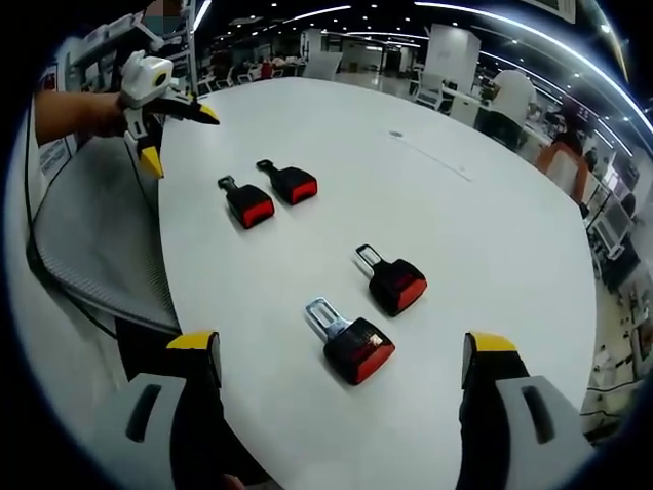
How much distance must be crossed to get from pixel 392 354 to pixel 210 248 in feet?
0.822

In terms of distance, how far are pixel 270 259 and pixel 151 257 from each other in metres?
0.190

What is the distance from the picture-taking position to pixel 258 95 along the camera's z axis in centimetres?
85.2

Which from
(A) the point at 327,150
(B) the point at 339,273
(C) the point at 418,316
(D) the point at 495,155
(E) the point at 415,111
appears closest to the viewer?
(C) the point at 418,316

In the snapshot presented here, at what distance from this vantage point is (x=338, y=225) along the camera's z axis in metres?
0.300

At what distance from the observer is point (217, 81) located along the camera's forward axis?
223.5cm

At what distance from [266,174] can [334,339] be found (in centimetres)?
32.0

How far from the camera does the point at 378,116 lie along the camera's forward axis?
623 millimetres

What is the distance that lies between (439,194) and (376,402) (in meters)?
0.375

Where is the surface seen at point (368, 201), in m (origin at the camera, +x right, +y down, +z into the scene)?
(0.067, -0.070, 0.342)

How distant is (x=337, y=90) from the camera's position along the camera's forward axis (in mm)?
860

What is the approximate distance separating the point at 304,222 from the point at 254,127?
438 millimetres

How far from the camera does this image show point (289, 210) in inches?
12.47

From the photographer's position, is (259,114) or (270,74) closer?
(259,114)

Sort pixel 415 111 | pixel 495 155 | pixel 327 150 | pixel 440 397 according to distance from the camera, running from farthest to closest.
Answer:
pixel 415 111 → pixel 495 155 → pixel 327 150 → pixel 440 397

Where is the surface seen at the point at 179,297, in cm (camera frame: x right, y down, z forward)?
(-17.2, 6.1, 20.6)

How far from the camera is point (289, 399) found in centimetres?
15.1

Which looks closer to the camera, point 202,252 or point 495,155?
point 202,252

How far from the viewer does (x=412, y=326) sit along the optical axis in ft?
0.664

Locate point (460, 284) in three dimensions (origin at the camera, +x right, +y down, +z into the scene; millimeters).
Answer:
(172, 50, 239)

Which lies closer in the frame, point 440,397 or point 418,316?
point 440,397

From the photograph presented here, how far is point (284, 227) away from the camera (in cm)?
29.2

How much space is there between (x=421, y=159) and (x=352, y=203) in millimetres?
287
